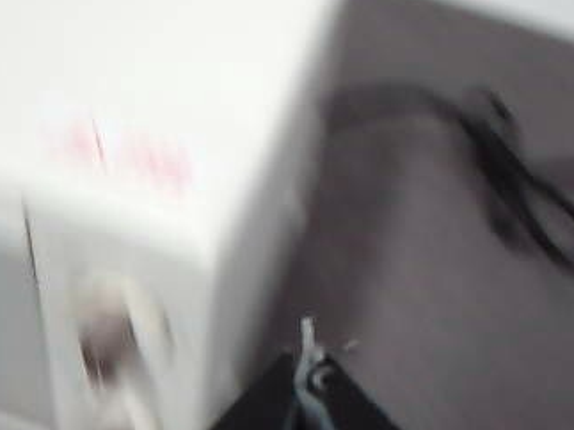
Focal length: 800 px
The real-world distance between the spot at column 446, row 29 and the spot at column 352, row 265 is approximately 12 in.
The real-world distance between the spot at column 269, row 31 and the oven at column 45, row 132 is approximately 4 in.
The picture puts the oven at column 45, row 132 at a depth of 10 in.
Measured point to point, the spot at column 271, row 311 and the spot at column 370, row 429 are 15 in apart.
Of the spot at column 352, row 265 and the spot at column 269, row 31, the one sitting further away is the spot at column 352, row 265.
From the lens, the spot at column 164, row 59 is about 12 in away.
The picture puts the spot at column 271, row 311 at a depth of 19 in.
